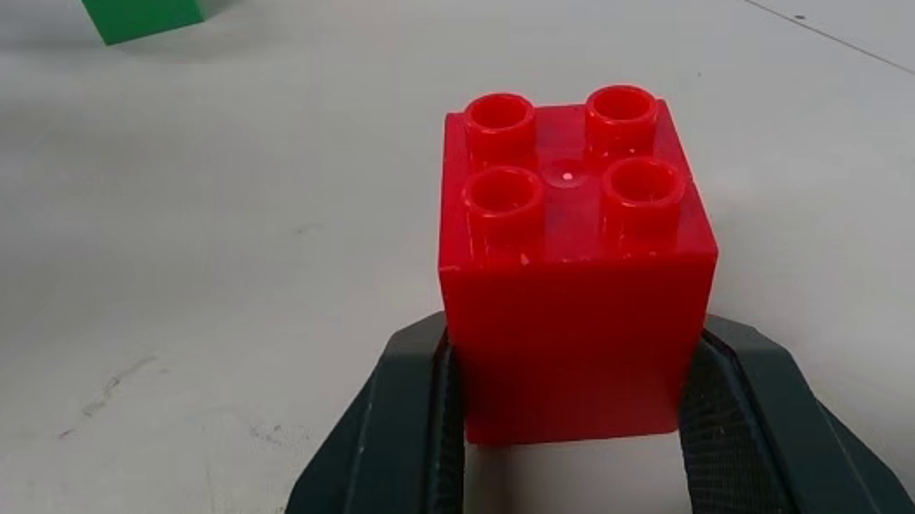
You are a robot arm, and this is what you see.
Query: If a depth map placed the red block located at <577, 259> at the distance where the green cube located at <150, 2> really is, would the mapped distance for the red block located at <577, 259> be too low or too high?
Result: too high
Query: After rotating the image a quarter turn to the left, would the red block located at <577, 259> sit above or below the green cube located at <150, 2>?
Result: above
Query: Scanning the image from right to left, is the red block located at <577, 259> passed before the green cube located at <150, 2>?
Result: yes
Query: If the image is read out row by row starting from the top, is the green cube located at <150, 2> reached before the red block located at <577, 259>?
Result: yes
